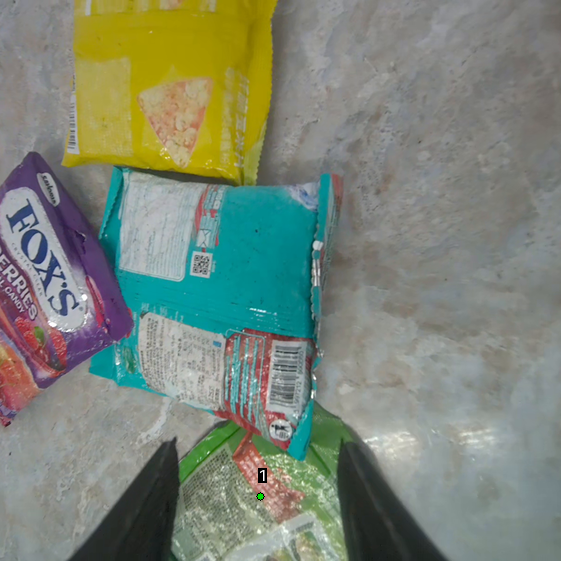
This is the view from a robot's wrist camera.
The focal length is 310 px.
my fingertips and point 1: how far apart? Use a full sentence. The straight-line distance between the gripper tips and point 1 is 110 millimetres.
